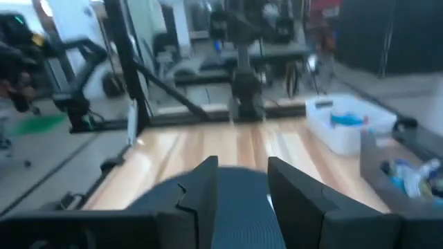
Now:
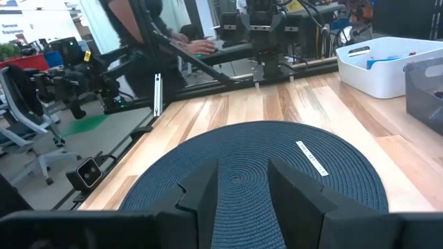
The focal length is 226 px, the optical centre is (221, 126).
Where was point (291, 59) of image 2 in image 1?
[265, 100]
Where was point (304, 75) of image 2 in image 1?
[275, 116]
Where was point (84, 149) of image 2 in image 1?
[34, 155]
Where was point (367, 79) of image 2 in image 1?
[330, 136]
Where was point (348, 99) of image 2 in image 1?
[313, 151]
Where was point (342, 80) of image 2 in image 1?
[309, 128]
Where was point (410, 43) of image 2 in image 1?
[365, 107]
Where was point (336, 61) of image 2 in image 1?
[304, 108]
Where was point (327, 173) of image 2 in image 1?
hidden
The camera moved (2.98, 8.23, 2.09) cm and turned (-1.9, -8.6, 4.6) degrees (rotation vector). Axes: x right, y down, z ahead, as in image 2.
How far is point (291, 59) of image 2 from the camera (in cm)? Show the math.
Match in image 1: (265, 100)
Lens distortion: small
Corrected for the turn = (265, 100) rotated by (1.9, 8.6, -4.6) degrees = (299, 86)
Shift in y = 86 - 59 = 27 px
Pixels from centre = 86 - 126 = -40 px
Depth = (focal length * move down - pixels from centre * move ahead) / shift = (226 * 8.23 - (-40) * 2.09) / 27 = (1859.98 - (-83.6)) / 27 = 1943.58 / 27 = 72.0 cm
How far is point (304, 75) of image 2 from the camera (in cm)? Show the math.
Match in image 1: (275, 116)
Lens distortion: small
Corrected for the turn = (275, 116) rotated by (1.9, 8.6, -4.6) degrees = (311, 102)
Shift in y = 102 - 75 = 27 px
Pixels from centre = 102 - 126 = -24 px
Depth = (focal length * move down - pixels from centre * move ahead) / shift = (226 * 8.23 - (-24) * 2.09) / 27 = (1859.98 - (-50.16)) / 27 = 1910.14 / 27 = 70.7 cm
